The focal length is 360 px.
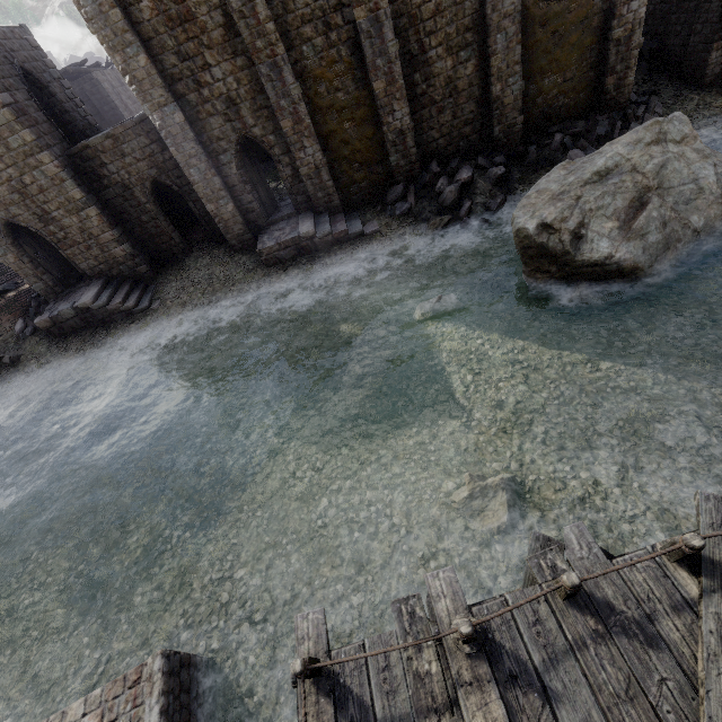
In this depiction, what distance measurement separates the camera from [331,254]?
17672mm

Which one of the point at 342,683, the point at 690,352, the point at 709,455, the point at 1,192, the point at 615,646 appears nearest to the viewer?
the point at 615,646

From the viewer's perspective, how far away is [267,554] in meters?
9.29

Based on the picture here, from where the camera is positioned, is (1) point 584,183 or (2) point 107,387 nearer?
(1) point 584,183

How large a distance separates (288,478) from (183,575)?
354 cm

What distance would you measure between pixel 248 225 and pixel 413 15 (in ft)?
37.3

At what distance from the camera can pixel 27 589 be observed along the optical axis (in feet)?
34.7

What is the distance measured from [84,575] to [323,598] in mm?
7489

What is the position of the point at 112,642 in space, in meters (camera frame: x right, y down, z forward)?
(-6.10, 6.91, 8.86)

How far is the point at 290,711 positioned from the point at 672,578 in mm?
7024

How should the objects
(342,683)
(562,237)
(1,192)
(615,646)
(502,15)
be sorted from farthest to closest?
(1,192)
(502,15)
(562,237)
(342,683)
(615,646)

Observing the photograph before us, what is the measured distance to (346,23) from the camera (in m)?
14.2

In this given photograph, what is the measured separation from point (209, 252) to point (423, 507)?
1805cm

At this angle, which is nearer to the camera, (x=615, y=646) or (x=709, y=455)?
(x=615, y=646)

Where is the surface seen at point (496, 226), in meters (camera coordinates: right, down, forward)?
(6.03, -5.98, 16.02)

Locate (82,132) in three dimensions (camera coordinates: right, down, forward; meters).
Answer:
(-14.13, -11.61, 18.34)

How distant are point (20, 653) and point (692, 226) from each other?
2284 centimetres

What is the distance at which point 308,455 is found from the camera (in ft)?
36.3

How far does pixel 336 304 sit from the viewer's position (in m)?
15.7

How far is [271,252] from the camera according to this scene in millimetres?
17766

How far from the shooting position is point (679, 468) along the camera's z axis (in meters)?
7.86

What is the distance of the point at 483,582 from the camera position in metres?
7.45
